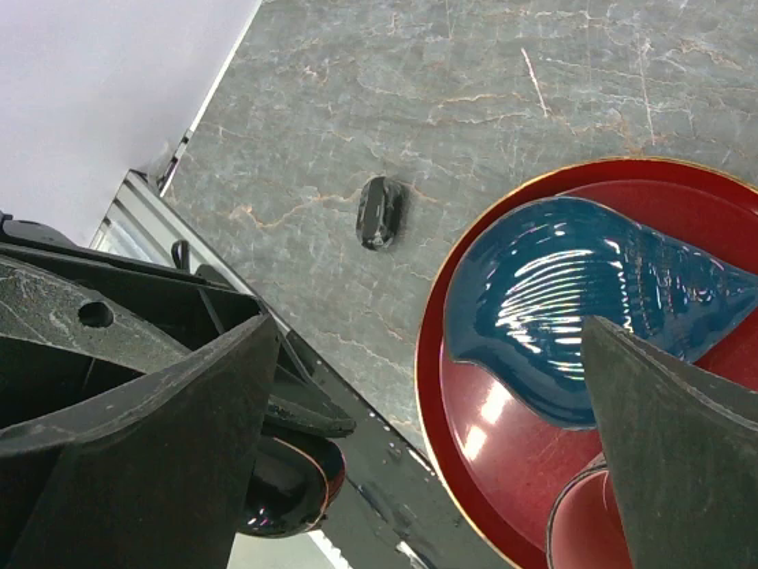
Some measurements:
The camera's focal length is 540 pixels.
fingertips to the held case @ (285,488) under 1 inch?
Answer:
nope
Is the earbud on the left or right of the gripper as seen in the photo?
Answer:
left
How much farther forward along the gripper's pointing direction is the earbud than the fingertips, in inches? Just the number.
Answer:
10.0
